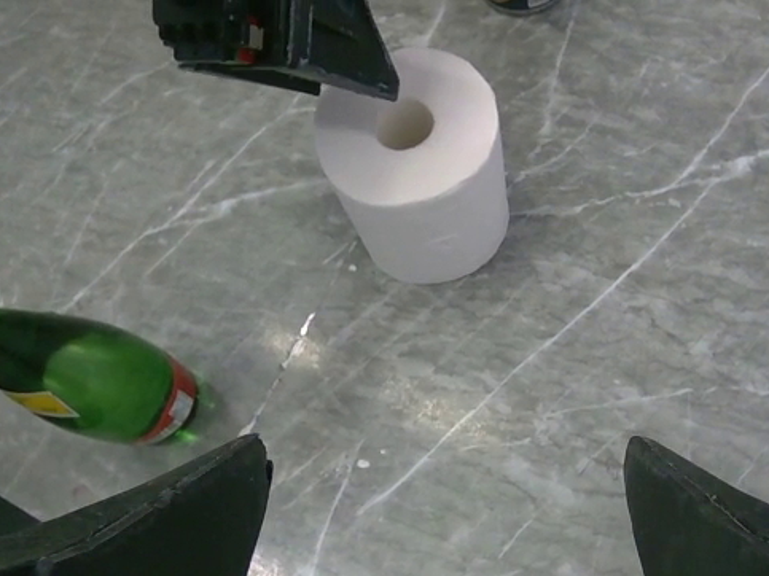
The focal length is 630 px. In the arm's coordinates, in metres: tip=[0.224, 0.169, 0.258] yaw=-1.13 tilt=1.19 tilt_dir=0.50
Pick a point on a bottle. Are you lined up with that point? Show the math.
Bottle: at (88, 377)
Spot straight below the gripper: (524, 529)
Gap right in the picture ≈ -0.228 m
Gap up in the picture ≈ 0.074 m
Picture right, in the arm's axes = (cos(yaw), sin(yaw)) = (cos(-1.13), sin(-1.13)) = (0.427, -0.904)
Picture up, in the arm's axes = (-sin(yaw), cos(yaw)) = (0.904, 0.427)
Move = gap right × picture right + gap up × picture up = -0.228 × (0.427, -0.904) + 0.074 × (0.904, 0.427) = (-0.030, 0.238) m
Goal = tip + move = (0.224, 0.169) + (-0.030, 0.238) = (0.194, 0.407) m
Distance to move = √((-0.030)² + 0.238²) = 0.240 m
Lined up (within 0.02 m)? 0.240 ≥ 0.02, so no
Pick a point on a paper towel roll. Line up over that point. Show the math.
Paper towel roll: at (413, 164)
Spot straight below the gripper: (524, 529)
Gap right in the picture ≈ -0.049 m
Gap up in the picture ≈ 0.191 m
Picture right, in the arm's axes = (cos(yaw), sin(yaw)) = (cos(-1.13), sin(-1.13)) = (0.427, -0.904)
Picture up, in the arm's axes = (-sin(yaw), cos(yaw)) = (0.904, 0.427)
Move = gap right × picture right + gap up × picture up = -0.049 × (0.427, -0.904) + 0.191 × (0.904, 0.427) = (0.152, 0.126) m
Goal = tip + move = (0.224, 0.169) + (0.152, 0.126) = (0.376, 0.295) m
Distance to move = √(0.152² + 0.126²) = 0.197 m
Lined up already (within 0.02 m)? 0.197 ≥ 0.02, so no
